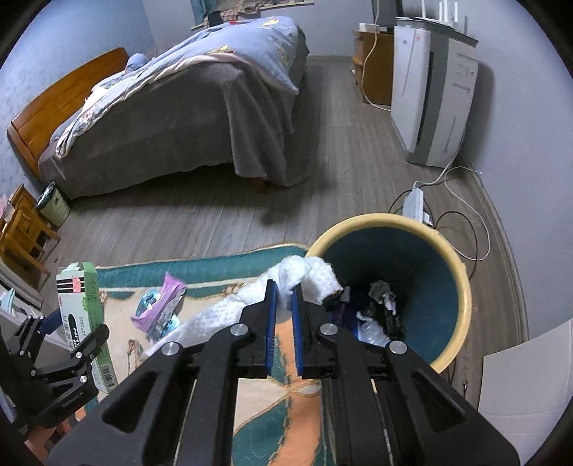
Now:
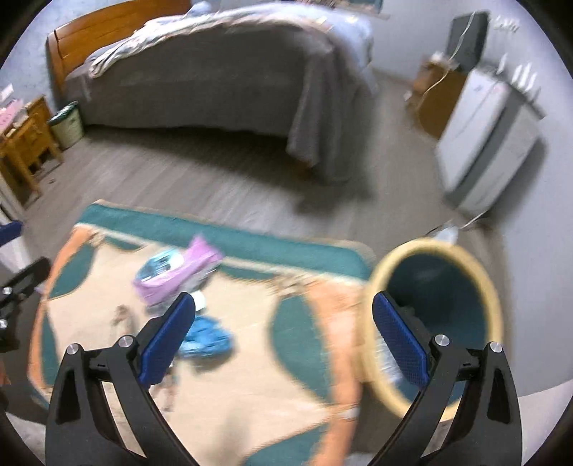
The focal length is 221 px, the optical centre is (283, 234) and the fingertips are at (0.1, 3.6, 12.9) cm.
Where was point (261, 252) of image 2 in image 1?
[214, 271]
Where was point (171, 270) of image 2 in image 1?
[154, 304]
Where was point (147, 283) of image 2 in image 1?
[139, 317]
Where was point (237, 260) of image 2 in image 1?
[197, 283]
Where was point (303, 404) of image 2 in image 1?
[266, 385]
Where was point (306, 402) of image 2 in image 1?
[268, 383]
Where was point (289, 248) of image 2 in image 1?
[234, 262]
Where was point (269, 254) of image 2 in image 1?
[219, 271]
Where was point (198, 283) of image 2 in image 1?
[173, 308]
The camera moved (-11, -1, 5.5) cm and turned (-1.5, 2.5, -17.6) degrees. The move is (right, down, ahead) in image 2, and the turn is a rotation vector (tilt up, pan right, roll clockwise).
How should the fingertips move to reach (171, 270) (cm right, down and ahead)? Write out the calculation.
Same point in image 1: (154, 304)
Lens distortion: too large to triangulate
Estimated depth: about 24.3 cm
Right of the camera: about -13.7 cm
Down from the camera: about 4.4 cm
Offset = (right, down, depth) - fingertips = (-13.7, 4.4, 24.3) - (0.1, 3.6, 12.9) = (-13.8, 0.8, 11.4) cm
Between the fingers? no
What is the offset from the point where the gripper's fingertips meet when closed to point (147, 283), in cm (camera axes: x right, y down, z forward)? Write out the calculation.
Same point in image 1: (139, 317)
Lens distortion: too large to triangulate
Estimated depth: about 21.3 cm
Right of the camera: about -15.5 cm
Down from the camera: about 5.5 cm
Offset = (right, down, depth) - fingertips = (-15.5, 5.5, 21.3) - (0.1, 3.6, 12.9) = (-15.6, 1.9, 8.4) cm
Between the fingers? no
